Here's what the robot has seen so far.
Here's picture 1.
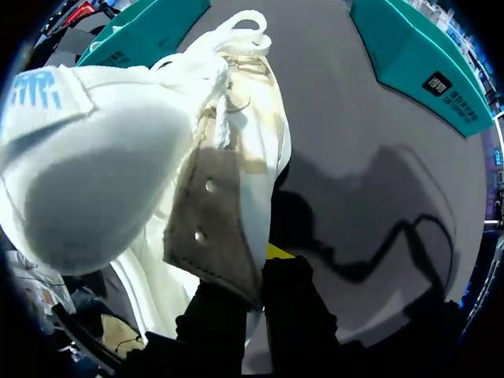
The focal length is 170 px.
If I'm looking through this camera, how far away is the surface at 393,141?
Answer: 18 centimeters
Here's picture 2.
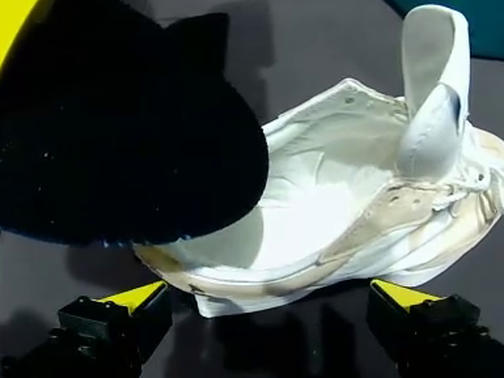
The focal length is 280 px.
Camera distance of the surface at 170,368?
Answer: 17 centimeters
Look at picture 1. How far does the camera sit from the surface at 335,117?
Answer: 20 centimeters
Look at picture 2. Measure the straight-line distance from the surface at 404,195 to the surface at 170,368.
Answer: 19 centimeters
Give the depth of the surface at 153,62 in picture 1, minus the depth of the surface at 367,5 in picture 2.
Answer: -13 centimeters
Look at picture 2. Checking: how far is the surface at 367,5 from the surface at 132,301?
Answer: 50 centimeters
